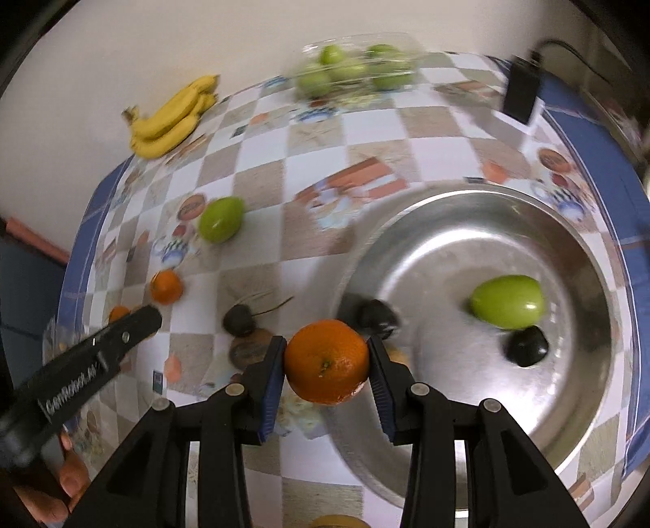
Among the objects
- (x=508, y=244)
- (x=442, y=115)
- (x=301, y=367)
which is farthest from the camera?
(x=442, y=115)

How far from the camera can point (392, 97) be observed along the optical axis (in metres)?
0.24

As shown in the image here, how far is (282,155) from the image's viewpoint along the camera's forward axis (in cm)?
25.3

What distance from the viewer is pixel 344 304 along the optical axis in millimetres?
159

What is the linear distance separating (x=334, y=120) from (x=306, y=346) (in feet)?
0.86

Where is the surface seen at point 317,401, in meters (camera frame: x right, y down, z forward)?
(-0.003, 0.054, 0.101)

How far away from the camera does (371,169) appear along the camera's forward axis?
8.52 inches

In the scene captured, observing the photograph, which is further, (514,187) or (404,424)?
(514,187)

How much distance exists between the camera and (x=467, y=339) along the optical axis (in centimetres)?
15.2

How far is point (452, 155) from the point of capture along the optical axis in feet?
0.65

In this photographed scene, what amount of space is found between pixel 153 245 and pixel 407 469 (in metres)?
0.37

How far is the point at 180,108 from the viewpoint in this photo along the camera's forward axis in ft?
1.00

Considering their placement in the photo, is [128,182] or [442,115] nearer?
[442,115]

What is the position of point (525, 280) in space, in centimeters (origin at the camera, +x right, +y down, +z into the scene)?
(13.0, 0.1, 12.2)

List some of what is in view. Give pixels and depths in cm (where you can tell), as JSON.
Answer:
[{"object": "steel bowl", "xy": [568, 252]}, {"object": "dark fruit", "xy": [239, 320], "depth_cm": 18.7}, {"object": "black box", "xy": [521, 93]}, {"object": "orange", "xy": [326, 360], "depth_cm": 9.6}, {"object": "green fruit", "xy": [508, 301], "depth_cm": 12.4}]

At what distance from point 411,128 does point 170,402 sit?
29.5cm

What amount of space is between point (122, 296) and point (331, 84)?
0.41 metres

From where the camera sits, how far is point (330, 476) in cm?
14.6
